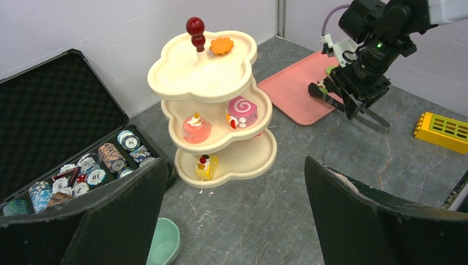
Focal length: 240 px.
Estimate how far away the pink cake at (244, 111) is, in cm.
45.6
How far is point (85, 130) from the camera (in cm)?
58.1
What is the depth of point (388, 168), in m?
0.515
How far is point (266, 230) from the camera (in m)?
0.461
